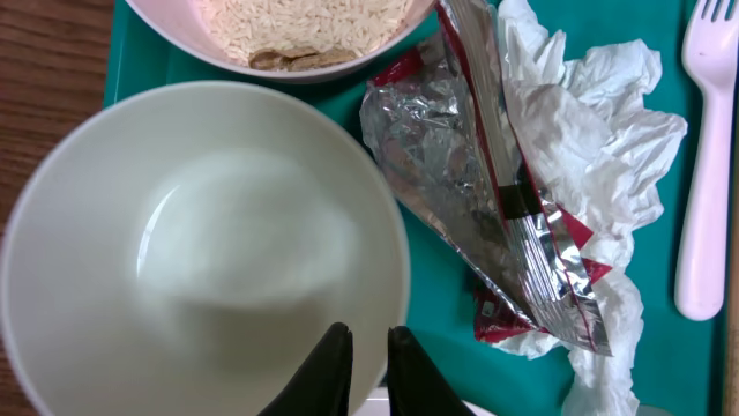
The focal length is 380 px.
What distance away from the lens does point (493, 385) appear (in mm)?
171

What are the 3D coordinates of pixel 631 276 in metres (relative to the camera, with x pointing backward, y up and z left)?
(-0.175, -0.032, -0.122)

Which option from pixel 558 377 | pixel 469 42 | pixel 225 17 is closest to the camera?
pixel 469 42

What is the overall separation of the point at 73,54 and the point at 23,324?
11.4 centimetres

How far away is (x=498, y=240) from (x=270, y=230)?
85 millimetres

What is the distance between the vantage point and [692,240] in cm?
17.0

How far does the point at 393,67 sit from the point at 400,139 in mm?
35

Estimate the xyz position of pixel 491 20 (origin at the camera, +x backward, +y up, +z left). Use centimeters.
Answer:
(-9.9, 5.0, -3.2)

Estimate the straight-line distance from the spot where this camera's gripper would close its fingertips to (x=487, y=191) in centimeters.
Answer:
5.8

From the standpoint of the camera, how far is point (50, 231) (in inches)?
4.40

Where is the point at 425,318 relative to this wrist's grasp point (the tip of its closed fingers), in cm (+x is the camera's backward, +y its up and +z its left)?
(-7.3, -1.5, -2.5)

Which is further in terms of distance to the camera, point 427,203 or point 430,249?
point 430,249

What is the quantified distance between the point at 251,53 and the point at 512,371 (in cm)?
17.6

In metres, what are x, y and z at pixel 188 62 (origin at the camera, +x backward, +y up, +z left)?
(-0.157, 0.061, 0.077)

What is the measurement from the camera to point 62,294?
0.384 ft

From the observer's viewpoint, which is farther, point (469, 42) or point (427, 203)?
point (427, 203)

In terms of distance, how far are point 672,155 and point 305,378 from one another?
151mm

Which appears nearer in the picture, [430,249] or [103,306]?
[103,306]

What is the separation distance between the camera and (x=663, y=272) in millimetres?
176

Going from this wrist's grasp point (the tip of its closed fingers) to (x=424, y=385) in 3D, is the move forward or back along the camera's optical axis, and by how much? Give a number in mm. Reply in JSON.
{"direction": "back", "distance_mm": 32}

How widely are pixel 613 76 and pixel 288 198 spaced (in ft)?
0.457

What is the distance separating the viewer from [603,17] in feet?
0.557

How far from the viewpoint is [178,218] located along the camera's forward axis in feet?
0.469

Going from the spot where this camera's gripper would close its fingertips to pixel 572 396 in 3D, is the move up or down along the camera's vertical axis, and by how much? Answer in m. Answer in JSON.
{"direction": "down", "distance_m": 0.052}

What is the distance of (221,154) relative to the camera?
13.8cm

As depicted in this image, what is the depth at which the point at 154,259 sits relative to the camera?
14.1cm

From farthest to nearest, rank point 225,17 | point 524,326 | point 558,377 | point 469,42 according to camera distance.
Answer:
point 558,377
point 225,17
point 524,326
point 469,42
